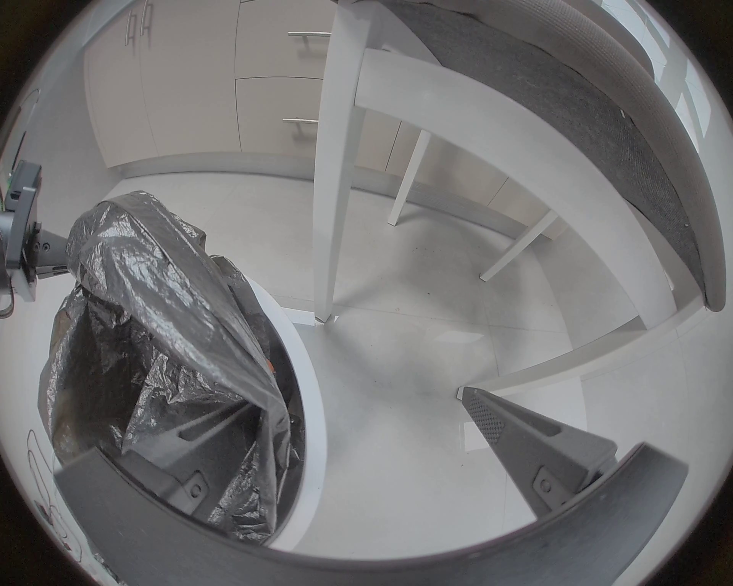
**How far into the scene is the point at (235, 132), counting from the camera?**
approx. 41.0 cm

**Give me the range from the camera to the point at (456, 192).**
approx. 56.6 cm

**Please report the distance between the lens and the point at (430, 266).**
approx. 52.8 cm

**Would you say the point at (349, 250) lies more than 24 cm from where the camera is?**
yes

